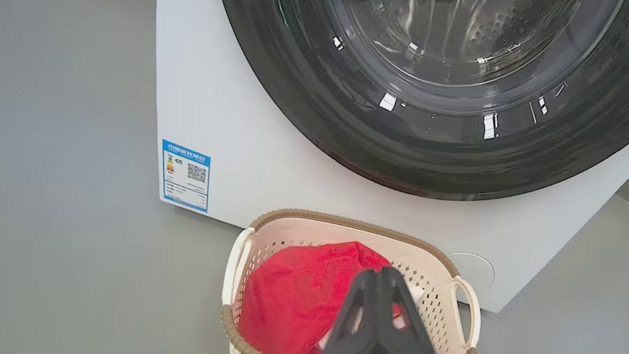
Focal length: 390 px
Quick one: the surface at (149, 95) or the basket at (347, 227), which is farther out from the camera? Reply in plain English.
The surface at (149, 95) is further.
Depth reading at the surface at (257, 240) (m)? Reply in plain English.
Depth: 0.462 meters.
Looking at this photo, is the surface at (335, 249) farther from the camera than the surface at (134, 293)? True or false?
false
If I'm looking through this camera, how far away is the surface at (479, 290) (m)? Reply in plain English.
Estimated at 0.567 meters.
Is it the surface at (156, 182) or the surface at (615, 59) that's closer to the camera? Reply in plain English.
The surface at (615, 59) is nearer.
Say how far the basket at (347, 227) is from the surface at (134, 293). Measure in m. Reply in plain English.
It comes to 0.260 meters.
